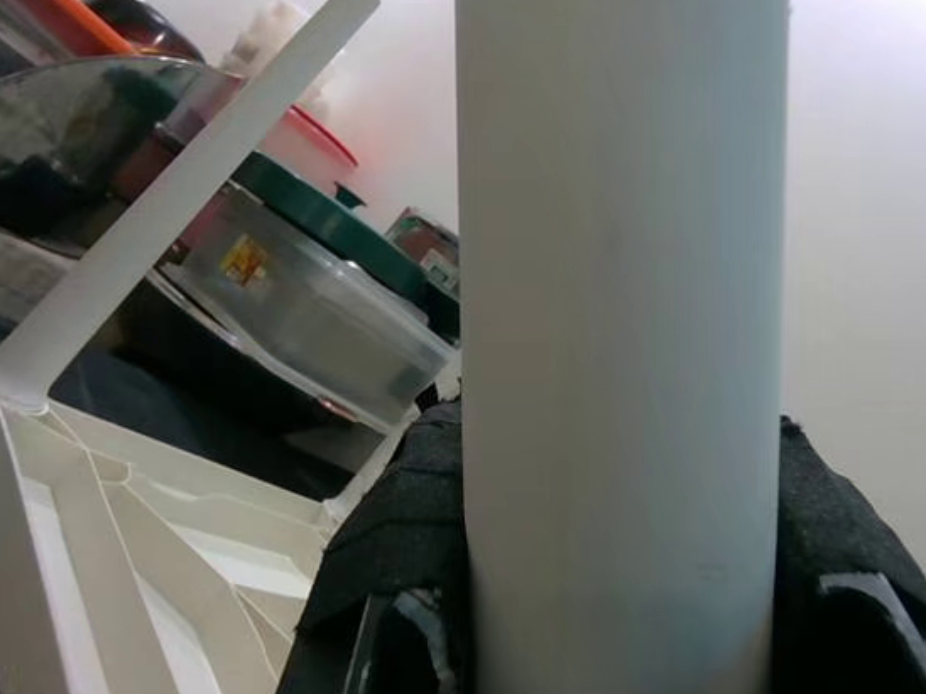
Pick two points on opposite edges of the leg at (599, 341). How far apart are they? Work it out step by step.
Actual size ≈ 2.8 cm
Endpoints: (467, 341), (779, 341)
Apparent size = 779 - 467 = 312 px
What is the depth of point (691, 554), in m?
0.06
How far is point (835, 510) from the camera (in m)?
0.07
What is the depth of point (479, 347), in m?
0.06
